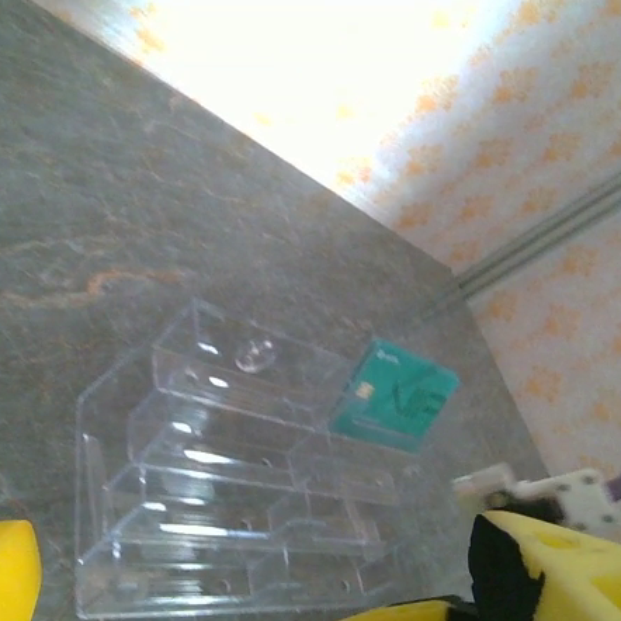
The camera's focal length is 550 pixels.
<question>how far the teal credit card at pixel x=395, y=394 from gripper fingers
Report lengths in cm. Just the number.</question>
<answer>23.3</answer>
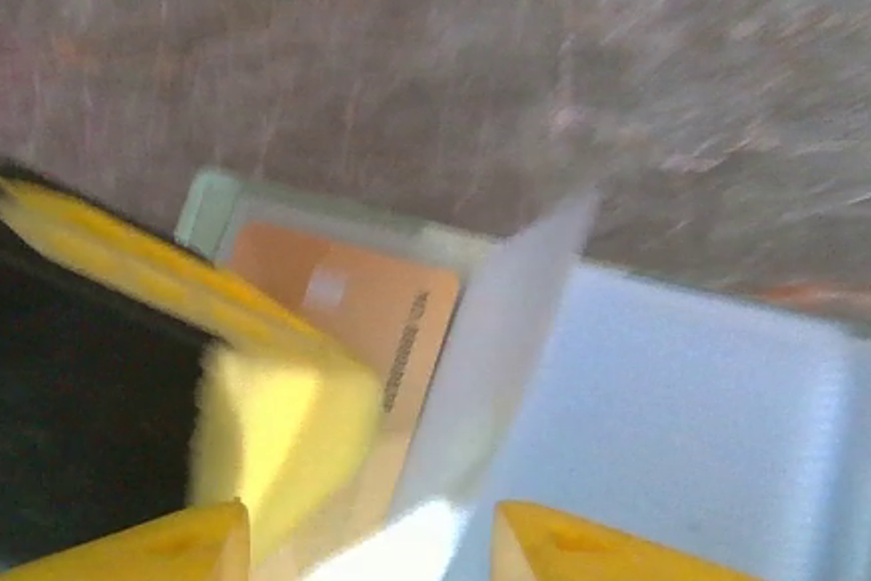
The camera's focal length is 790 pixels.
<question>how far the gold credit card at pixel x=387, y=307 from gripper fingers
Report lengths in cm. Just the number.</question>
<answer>7.2</answer>
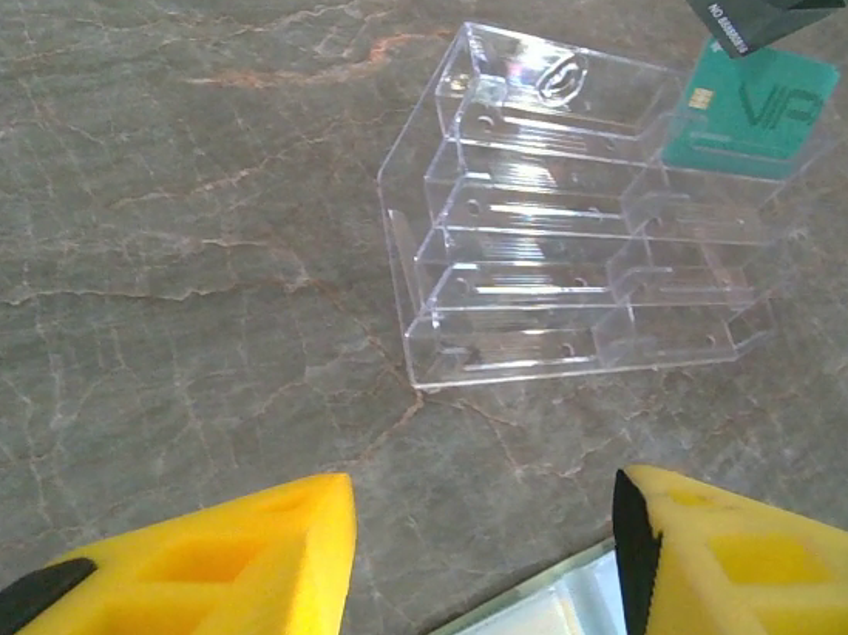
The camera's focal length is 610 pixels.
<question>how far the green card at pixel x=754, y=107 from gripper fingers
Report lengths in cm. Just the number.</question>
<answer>24.5</answer>
